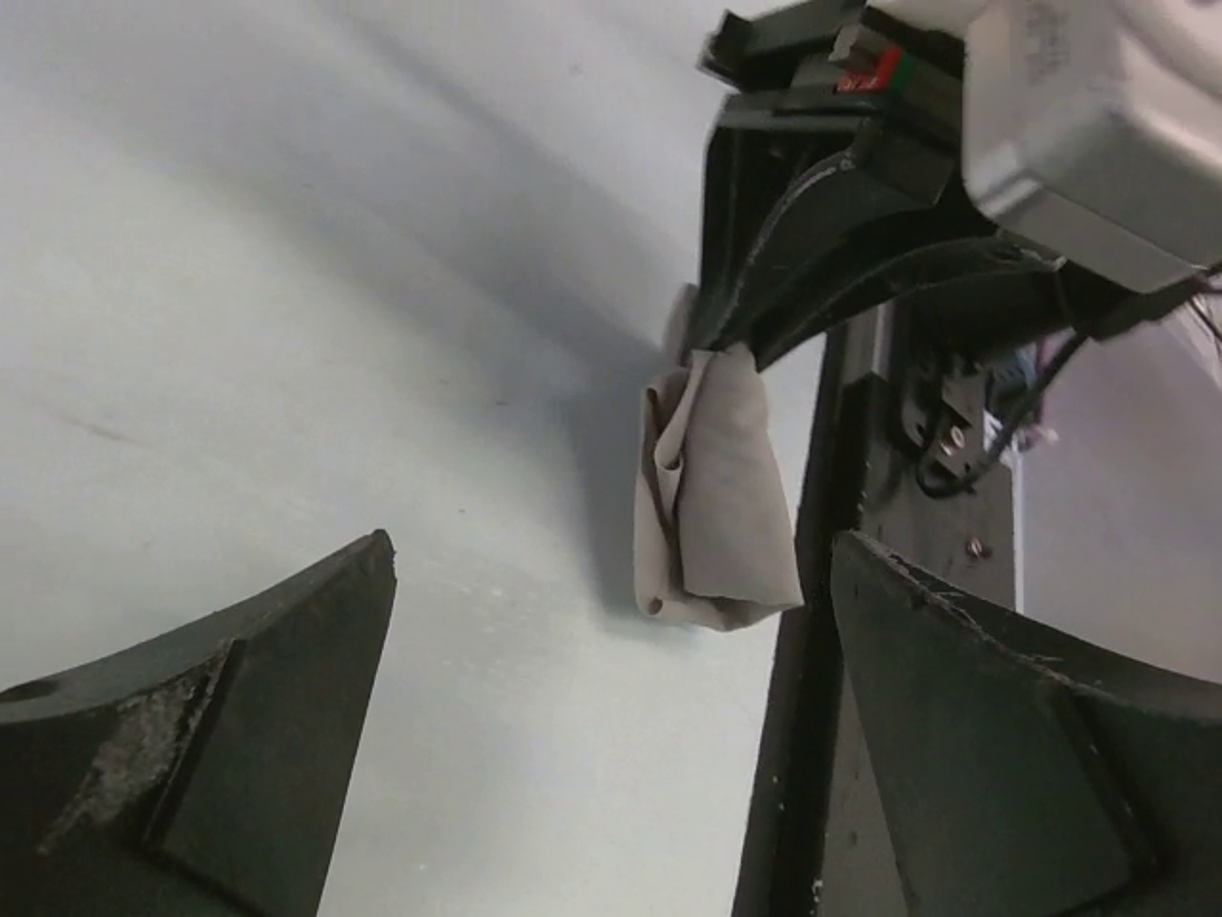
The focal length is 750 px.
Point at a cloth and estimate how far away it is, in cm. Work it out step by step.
Position in the image: (715, 558)
Edge pixels: (684, 367), (724, 630)
Size in pixels = √((724 − 684)² + (630 − 367)²) = 266 px
Actual size ≈ 8.7 cm
Depth = focal length × actual size / size in pixels = 750 × 8.7 / 266 = 24.5 cm
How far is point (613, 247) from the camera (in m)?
0.297
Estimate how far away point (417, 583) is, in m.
0.210
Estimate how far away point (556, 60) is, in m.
0.309
